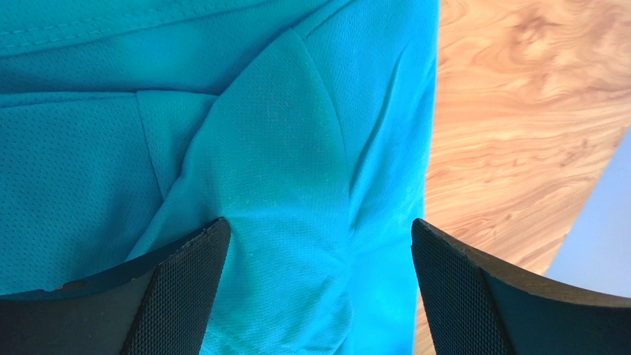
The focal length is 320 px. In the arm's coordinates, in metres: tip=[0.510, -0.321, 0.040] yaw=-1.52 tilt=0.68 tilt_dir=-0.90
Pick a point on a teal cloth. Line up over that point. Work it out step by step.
Teal cloth: at (198, 110)
Where the gripper would land: (304, 209)
Error right in the image: about -0.039 m
Error up in the image: about 0.053 m
Image right, in the arm's axes = (cos(yaw), sin(yaw)) = (cos(-1.52), sin(-1.52)) = (0.051, -0.999)
Image up, in the arm's axes = (-sin(yaw), cos(yaw)) = (0.999, 0.051)
Move = error right * image right + error up * image up = -0.039 * (0.051, -0.999) + 0.053 * (0.999, 0.051) = (0.051, 0.042) m
Goal = tip + move = (0.510, -0.321) + (0.051, 0.042) = (0.561, -0.279) m
Distance to move = sqrt(0.051^2 + 0.042^2) = 0.066 m
Lined up before moving (within 0.02 m)? 0.066 >= 0.02, so no
